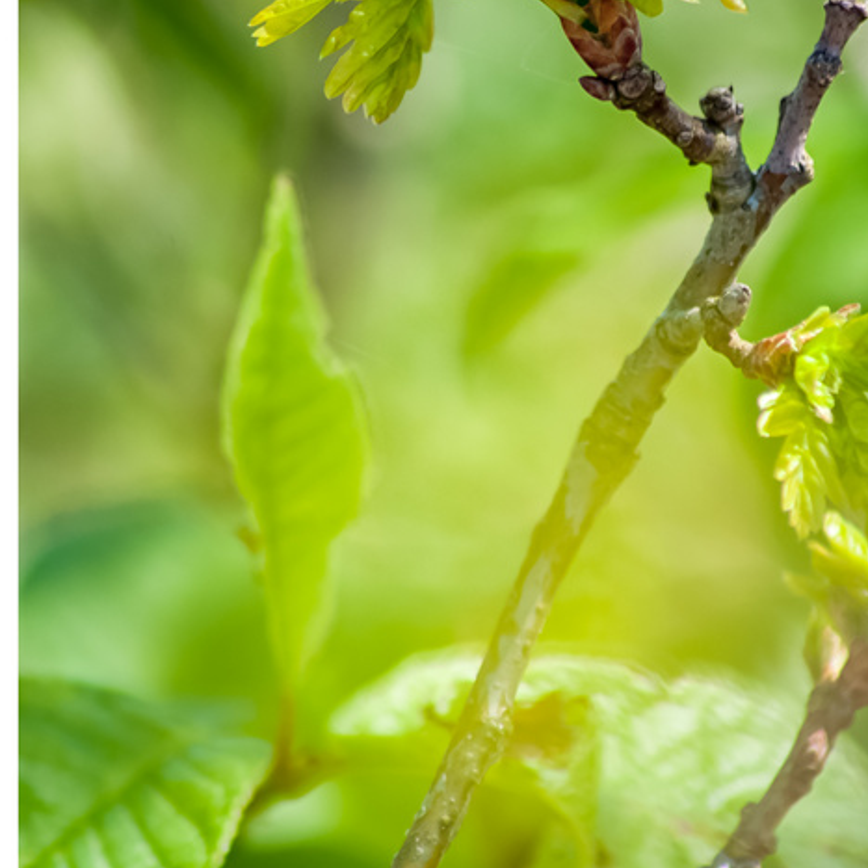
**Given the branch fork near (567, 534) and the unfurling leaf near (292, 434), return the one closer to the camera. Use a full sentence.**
When the branch fork near (567, 534) and the unfurling leaf near (292, 434) are compared by distance to the camera, the closer is the branch fork.

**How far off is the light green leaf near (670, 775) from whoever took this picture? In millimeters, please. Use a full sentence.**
The camera is separated from the light green leaf near (670, 775) by 205 mm.

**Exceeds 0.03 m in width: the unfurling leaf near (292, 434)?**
no

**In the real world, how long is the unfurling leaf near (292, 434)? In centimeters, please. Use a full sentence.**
In real life, the unfurling leaf near (292, 434) is about 5.2 cm long.

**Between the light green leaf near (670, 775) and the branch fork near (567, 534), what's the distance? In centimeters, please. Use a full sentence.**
The distance from the light green leaf near (670, 775) to the branch fork near (567, 534) is 5.3 cm.

